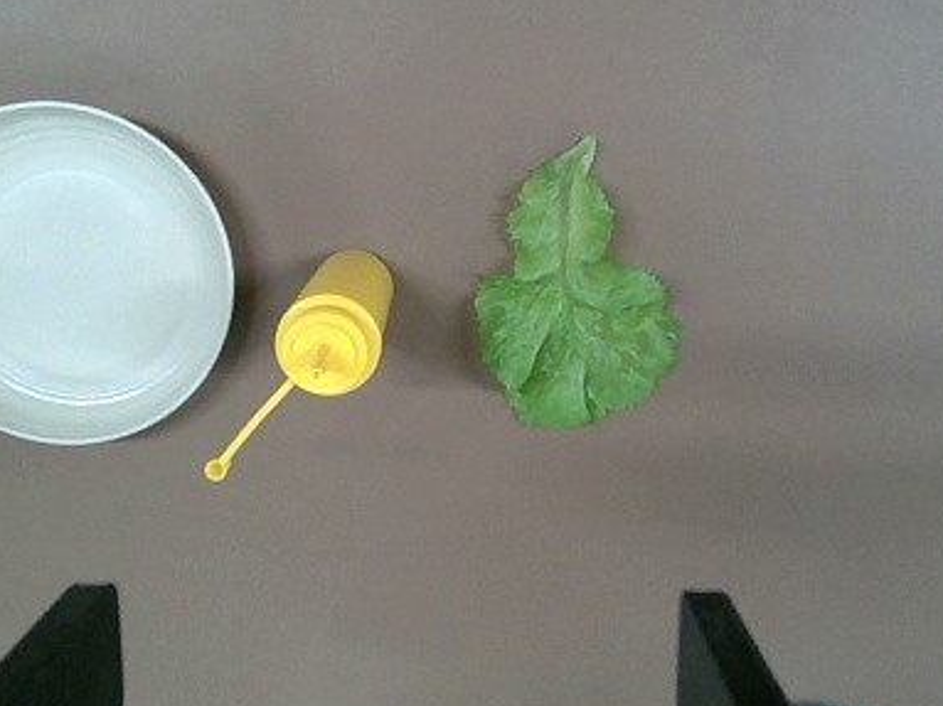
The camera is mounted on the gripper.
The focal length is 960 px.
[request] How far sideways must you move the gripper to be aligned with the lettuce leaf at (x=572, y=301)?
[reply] Just about 7.3 cm to the right.
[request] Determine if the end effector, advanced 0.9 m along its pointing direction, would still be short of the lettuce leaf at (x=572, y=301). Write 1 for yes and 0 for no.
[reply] 0
